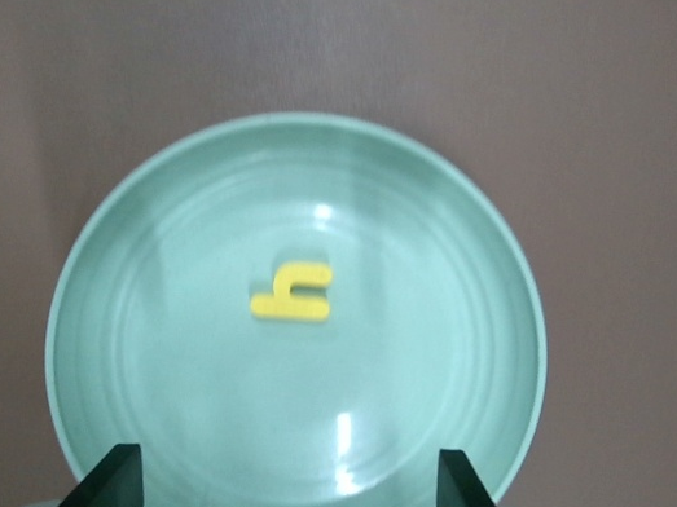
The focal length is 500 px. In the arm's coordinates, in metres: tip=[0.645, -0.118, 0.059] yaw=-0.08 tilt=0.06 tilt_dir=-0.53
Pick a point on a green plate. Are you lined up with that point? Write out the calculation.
Green plate: at (290, 426)
Where the gripper would land: (292, 408)
Offset right in the picture ≈ 0.000 m
Offset up in the picture ≈ -0.008 m
Picture right, in the arm's axes = (cos(yaw), sin(yaw)) = (cos(-0.08), sin(-0.08)) = (0.997, -0.080)
Picture up, in the arm's axes = (-sin(yaw), cos(yaw)) = (0.080, 0.997)
Move = offset right · picture right + offset up · picture up = 0.000 · (0.997, -0.080) + (-0.008) · (0.080, 0.997) = (-0.001, -0.008) m
Target = tip + move = (0.645, -0.118) + (-0.001, -0.008) = (0.644, -0.126) m
Distance to move = √((-0.001)² + (-0.008)²) = 0.008 m
Lined up (within 0.02 m)? 0.008 < 0.02, so yes
